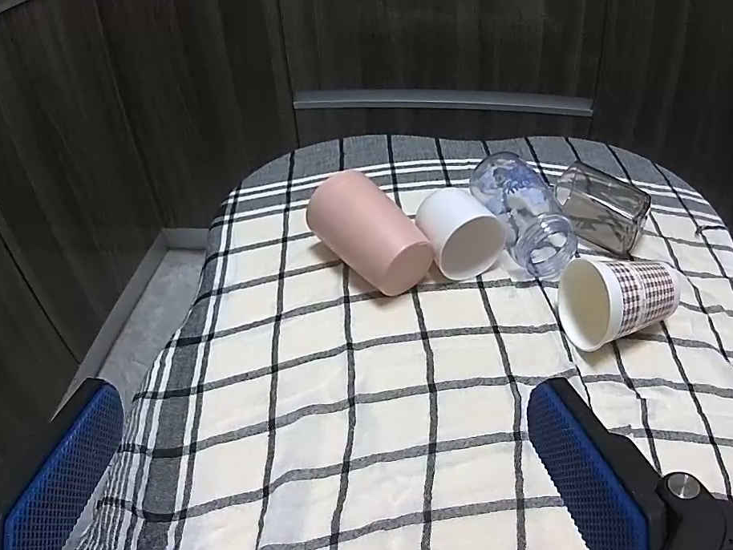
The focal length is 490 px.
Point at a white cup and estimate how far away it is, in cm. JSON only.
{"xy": [459, 234], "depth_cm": 40.0}
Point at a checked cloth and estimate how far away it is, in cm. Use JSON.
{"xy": [330, 501], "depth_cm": 28.2}
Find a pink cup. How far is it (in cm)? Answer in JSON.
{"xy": [370, 232], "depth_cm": 40.8}
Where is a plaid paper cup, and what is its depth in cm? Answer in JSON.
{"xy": [619, 300], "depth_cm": 31.4}
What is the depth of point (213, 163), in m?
1.06
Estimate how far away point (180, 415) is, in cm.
34.3
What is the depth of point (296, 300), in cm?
43.1
